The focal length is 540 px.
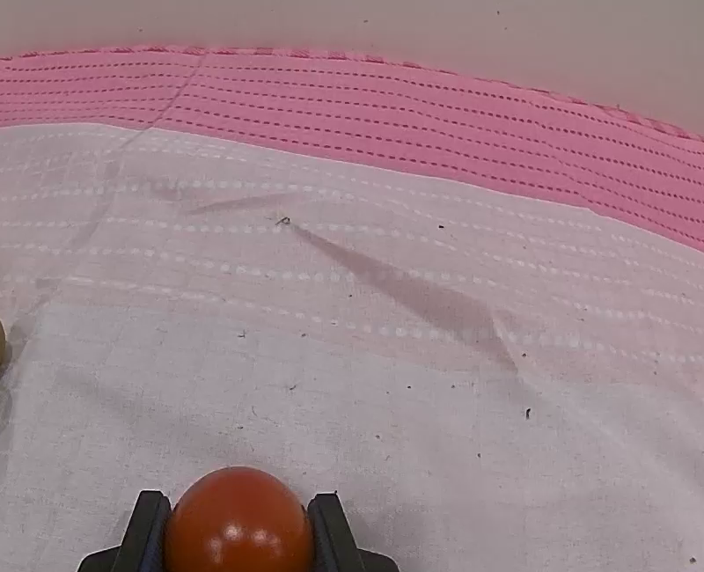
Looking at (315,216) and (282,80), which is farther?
(282,80)

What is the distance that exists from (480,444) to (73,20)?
38.6 cm

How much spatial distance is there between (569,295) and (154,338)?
0.507ft

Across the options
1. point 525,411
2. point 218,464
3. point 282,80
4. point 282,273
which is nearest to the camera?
point 218,464

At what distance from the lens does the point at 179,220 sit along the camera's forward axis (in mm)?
193

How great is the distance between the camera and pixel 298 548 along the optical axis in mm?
96

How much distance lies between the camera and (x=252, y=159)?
23.5cm

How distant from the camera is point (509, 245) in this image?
0.221 meters

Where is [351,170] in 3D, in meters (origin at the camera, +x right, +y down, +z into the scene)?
(0.001, -0.053, 0.246)

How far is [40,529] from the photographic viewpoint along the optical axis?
100 millimetres

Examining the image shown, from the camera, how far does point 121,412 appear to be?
0.129m

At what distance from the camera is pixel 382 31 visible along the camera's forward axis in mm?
357

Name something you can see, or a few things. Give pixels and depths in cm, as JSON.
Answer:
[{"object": "red tomato", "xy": [238, 537], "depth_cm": 9.1}]

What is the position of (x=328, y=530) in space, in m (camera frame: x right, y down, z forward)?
(-0.003, 0.047, 0.098)

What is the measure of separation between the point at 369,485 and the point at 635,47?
1.304 feet

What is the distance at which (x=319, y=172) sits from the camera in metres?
0.237

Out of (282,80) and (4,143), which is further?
(282,80)

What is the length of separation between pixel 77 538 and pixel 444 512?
89mm
